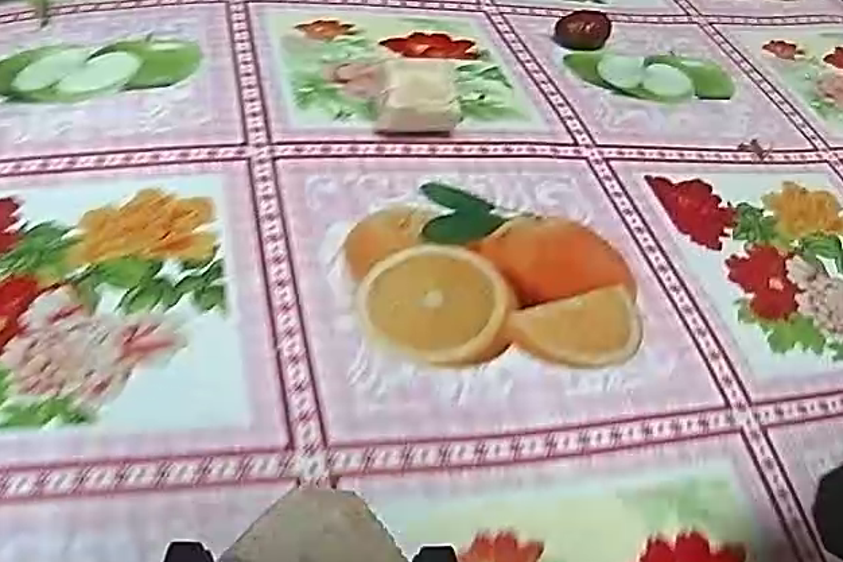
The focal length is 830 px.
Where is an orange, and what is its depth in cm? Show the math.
Position in the image: (436, 302)
Endpoints: (360, 289), (507, 320)
Size in the image = √((507 − 360)² + (320 − 289)²) = 150 px
True size ≈ 4.2 cm
Distance from the camera = focal length × true size / size in the image = 830 × 4.2 / 150 = 23.2 cm
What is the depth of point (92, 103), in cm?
28.6
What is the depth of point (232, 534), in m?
0.177
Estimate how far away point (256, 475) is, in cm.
18.7
